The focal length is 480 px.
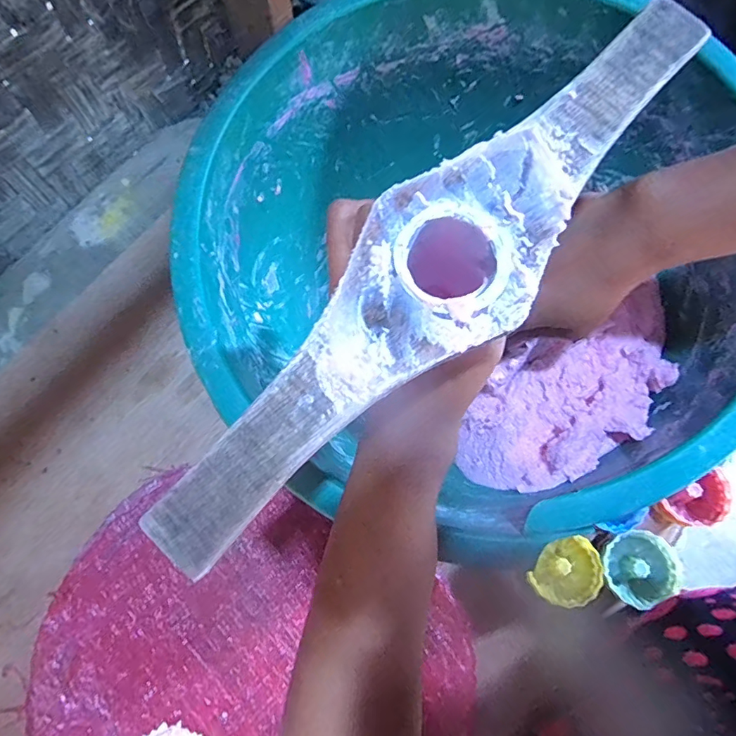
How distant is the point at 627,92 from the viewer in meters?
0.195

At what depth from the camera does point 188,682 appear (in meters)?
0.419

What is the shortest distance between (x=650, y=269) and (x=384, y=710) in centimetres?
29.3

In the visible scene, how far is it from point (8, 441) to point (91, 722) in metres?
0.273

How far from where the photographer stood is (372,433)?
26.4 cm

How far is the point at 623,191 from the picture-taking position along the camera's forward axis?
27.8 centimetres

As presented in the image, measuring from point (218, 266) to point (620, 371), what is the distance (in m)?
0.334

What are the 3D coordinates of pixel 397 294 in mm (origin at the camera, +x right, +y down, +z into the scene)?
(11, -28, 183)

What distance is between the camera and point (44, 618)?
1.397 feet

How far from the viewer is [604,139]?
7.57 inches

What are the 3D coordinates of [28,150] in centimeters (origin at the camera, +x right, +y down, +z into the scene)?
(-39.9, -25.6, 56.2)

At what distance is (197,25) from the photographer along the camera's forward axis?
0.629 meters

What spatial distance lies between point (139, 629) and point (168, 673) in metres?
0.046

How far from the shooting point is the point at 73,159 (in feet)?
2.005

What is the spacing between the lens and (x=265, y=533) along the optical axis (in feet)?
1.500

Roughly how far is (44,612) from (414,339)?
460 mm

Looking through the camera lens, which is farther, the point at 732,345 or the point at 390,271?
the point at 732,345

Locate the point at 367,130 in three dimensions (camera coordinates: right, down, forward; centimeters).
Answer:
(0.0, -24.6, 49.6)

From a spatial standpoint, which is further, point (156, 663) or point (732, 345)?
point (156, 663)

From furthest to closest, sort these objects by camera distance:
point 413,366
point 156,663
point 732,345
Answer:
point 156,663, point 732,345, point 413,366

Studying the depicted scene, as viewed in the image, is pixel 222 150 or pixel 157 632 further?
pixel 157 632

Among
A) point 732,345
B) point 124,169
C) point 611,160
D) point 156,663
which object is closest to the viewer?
point 732,345

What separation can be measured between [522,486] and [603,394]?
0.099 meters
